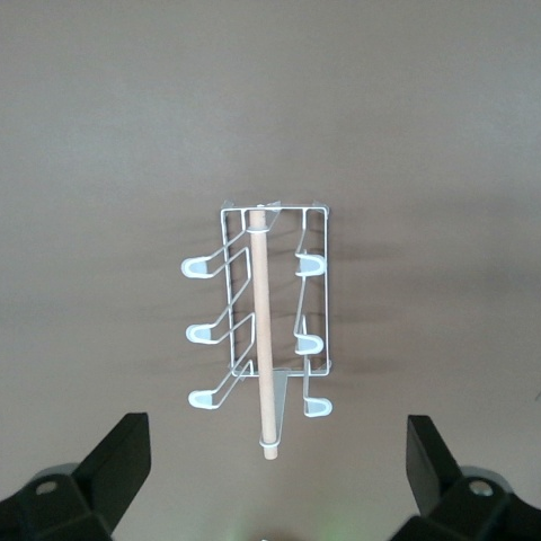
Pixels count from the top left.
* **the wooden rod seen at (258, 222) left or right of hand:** left
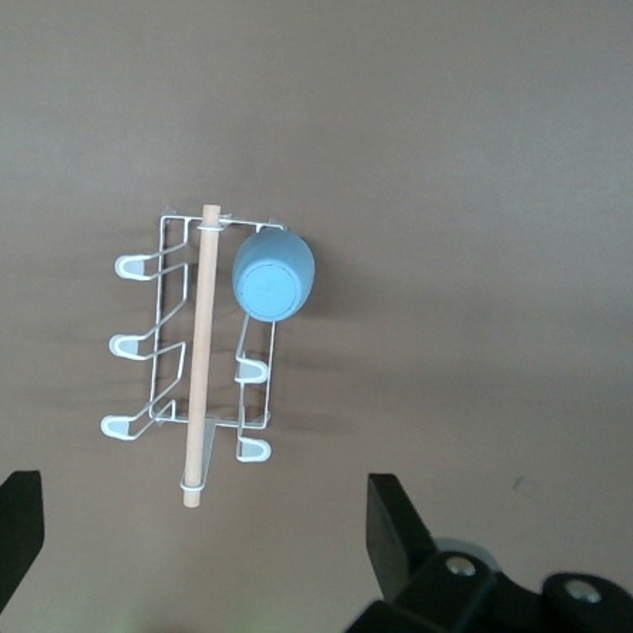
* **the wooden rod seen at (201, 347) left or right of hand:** left
